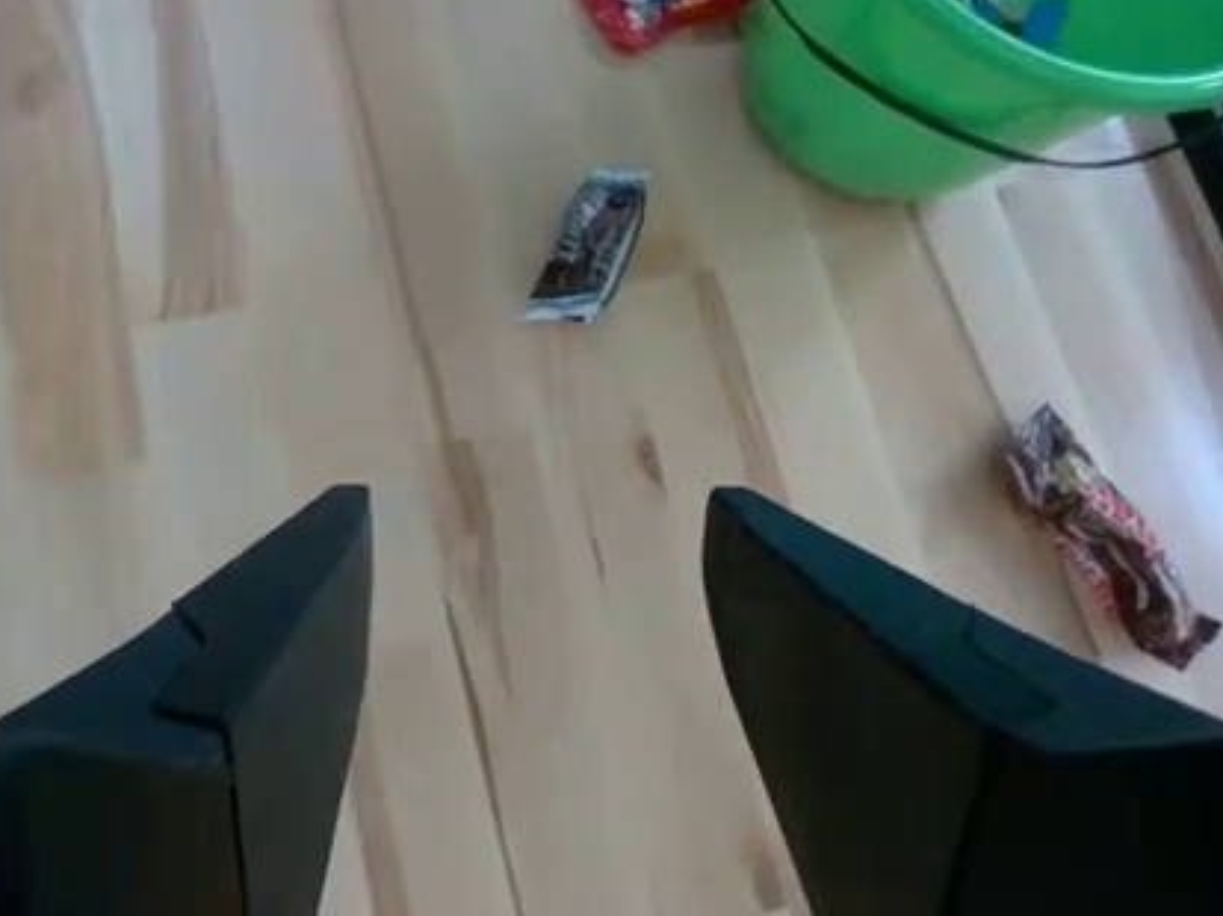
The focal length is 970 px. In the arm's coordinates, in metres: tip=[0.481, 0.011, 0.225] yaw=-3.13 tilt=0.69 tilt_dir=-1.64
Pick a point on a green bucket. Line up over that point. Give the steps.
Green bucket: pixel (1041, 1)
Where the gripper would land: (459, 647)
Error right in the image ~ 0.221 m
Error up in the image ~ 0.239 m
Image right, in the arm's axes = (cos(yaw), sin(yaw)) = (cos(-3.13), sin(-3.13)) = (-1.000, -0.012)
Image up, in the arm's axes = (-sin(yaw), cos(yaw)) = (0.012, -1.000)
Move = error right * image right + error up * image up = 0.221 * (-1.000, -0.012) + 0.239 * (0.012, -1.000) = (-0.218, -0.242) m
New position = tip + move = (0.481, 0.011) + (-0.218, -0.242) = (0.263, -0.231) m
Length of the move = sqrt((-0.218)**2 + (-0.242)**2) = 0.326 m
Lined up already (within 0.02 m)? 0.326 >= 0.02, so no
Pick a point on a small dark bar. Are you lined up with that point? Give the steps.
Small dark bar: pixel (586, 243)
Where the gripper would land: (459, 647)
Error right in the image ~ 0.044 m
Error up in the image ~ 0.142 m
Image right, in the arm's axes = (cos(yaw), sin(yaw)) = (cos(-3.13), sin(-3.13)) = (-1.000, -0.012)
Image up, in the arm's axes = (-sin(yaw), cos(yaw)) = (0.012, -1.000)
Move = error right * image right + error up * image up = 0.044 * (-1.000, -0.012) + 0.142 * (0.012, -1.000) = (-0.042, -0.143) m
New position = tip + move = (0.481, 0.011) + (-0.042, -0.143) = (0.439, -0.132) m
Length of the move = sqrt((-0.042)**2 + (-0.143)**2) = 0.149 m
Lined up (within 0.02 m)? 0.149 >= 0.02, so no
